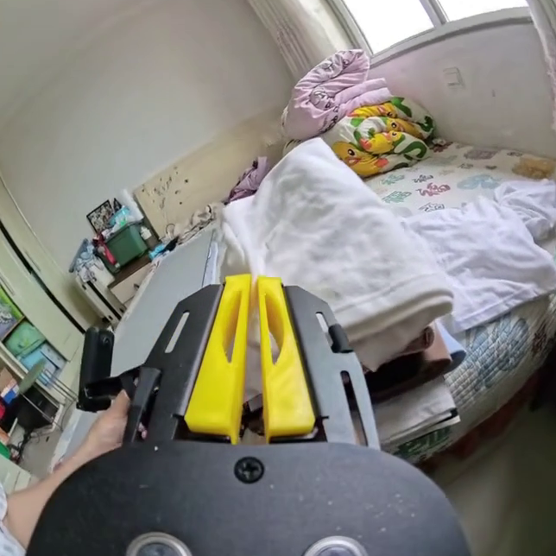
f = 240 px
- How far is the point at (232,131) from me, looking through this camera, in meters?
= 2.162
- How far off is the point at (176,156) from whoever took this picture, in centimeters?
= 213.0
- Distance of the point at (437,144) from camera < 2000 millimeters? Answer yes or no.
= Yes.
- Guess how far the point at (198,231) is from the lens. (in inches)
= 77.0
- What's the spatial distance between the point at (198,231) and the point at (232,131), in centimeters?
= 112.7
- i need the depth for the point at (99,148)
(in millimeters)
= 1866
